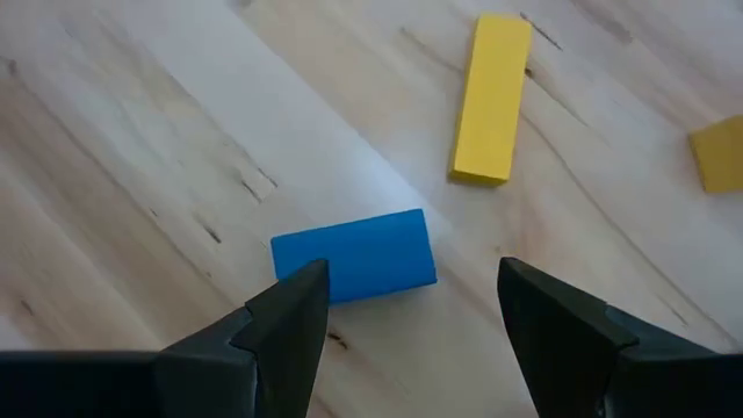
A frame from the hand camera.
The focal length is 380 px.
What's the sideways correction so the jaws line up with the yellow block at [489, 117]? 1.5 in right
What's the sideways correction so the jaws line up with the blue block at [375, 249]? 0.4 in left
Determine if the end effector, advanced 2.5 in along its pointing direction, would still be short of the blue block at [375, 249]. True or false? false
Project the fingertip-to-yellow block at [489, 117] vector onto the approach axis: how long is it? roughly 2.9 in
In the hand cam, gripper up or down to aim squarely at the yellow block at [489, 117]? up
